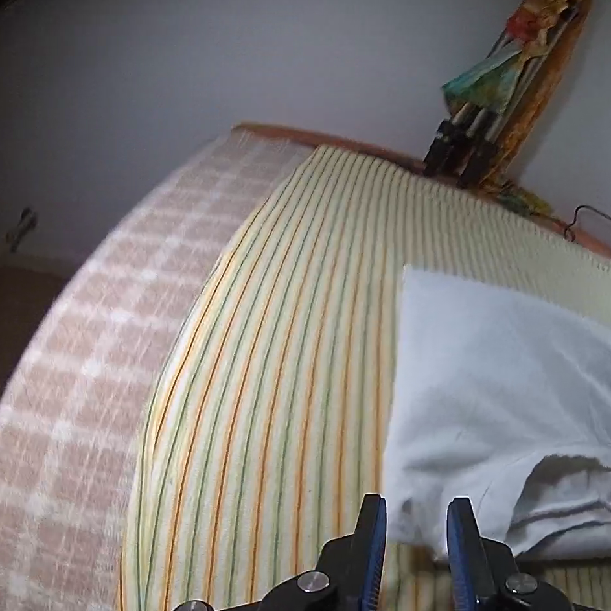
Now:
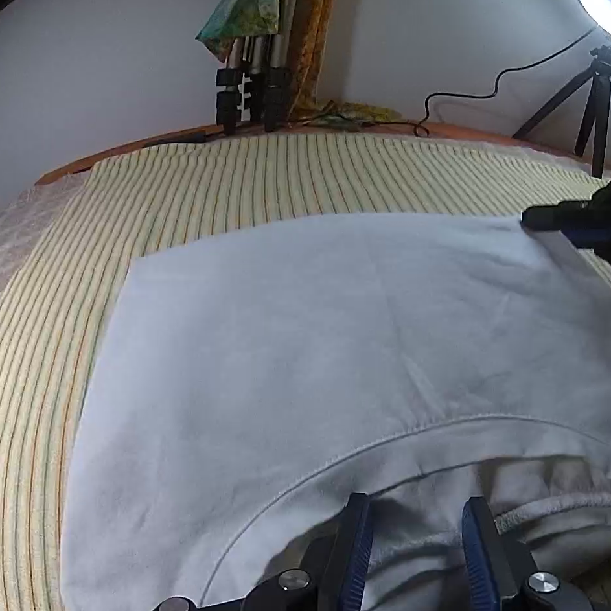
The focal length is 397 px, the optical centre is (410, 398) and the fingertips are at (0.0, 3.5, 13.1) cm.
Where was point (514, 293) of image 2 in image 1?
out of view
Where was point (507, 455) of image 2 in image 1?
out of view
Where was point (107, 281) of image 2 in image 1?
[366, 267]
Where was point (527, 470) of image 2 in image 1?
out of view
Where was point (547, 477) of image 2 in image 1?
out of view
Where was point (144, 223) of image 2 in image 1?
[387, 231]
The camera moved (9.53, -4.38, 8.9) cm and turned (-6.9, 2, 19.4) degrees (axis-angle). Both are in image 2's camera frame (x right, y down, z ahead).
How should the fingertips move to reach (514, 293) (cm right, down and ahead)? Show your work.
In image 1: out of view, so can't triangulate
Estimated depth ~ 18.5 cm
Right of the camera ~ 5.1 cm
Down from the camera ~ -5.1 cm
Offset = (right, down, depth) - fingertips = (5.1, -5.1, 18.5) - (0.0, 3.5, 13.1) = (5.1, -8.6, 5.4) cm
Between the fingers? no
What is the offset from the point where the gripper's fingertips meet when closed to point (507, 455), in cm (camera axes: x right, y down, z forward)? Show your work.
In image 1: out of view, so can't triangulate
Estimated depth ~ 13.2 cm
Right of the camera = (x - centre x) * depth / focal length = (507 - 410) * 13.2 / 397 = 3.2 cm
Down from the camera = (y - centre y) * depth / focal length = (455 - 398) * 13.2 / 397 = 1.9 cm
Offset = (right, down, depth) - fingertips = (3.2, 1.9, 13.2) - (0.0, 3.5, 13.1) = (3.2, -1.6, 0.1) cm
Between the fingers? maybe
